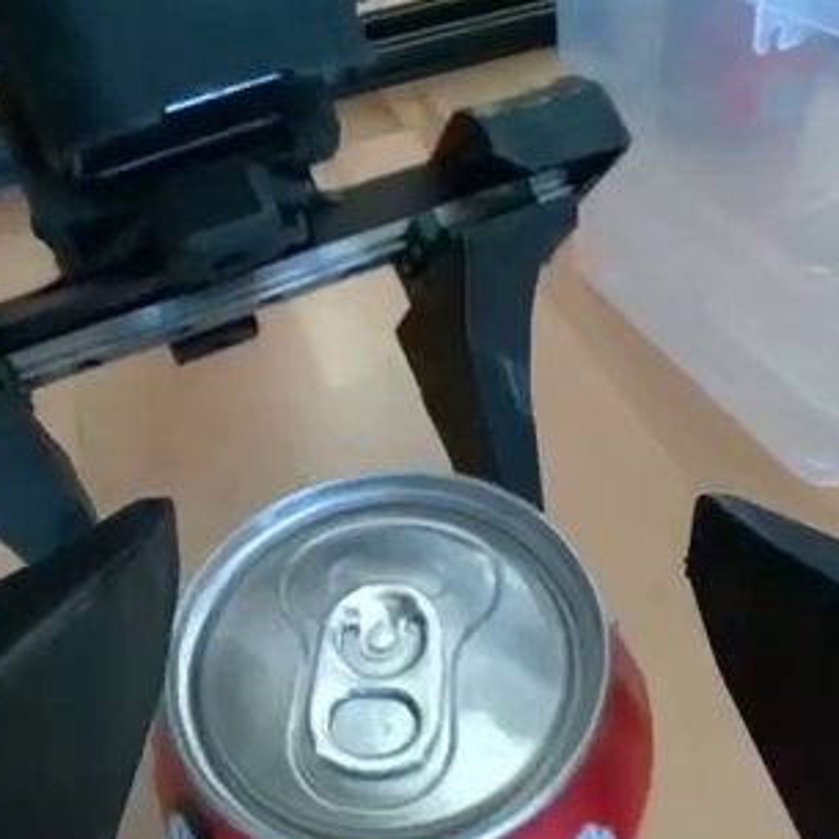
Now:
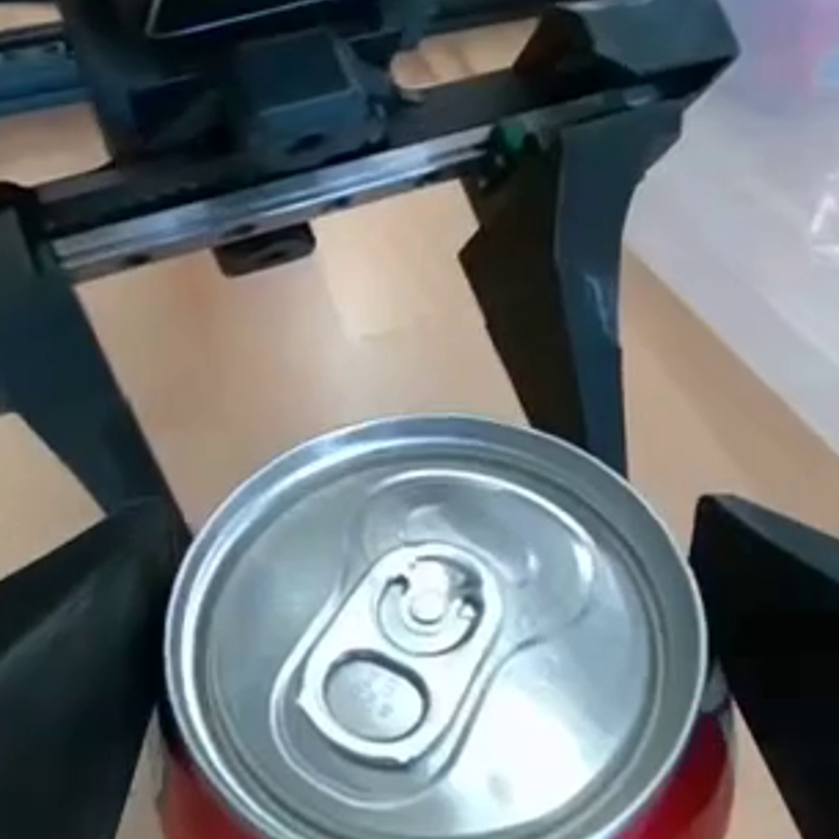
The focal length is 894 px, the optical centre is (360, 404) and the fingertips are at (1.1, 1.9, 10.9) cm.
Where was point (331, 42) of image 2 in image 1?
[246, 170]
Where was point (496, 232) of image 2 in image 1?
[421, 314]
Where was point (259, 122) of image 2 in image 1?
[183, 248]
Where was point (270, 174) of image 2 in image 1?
[202, 283]
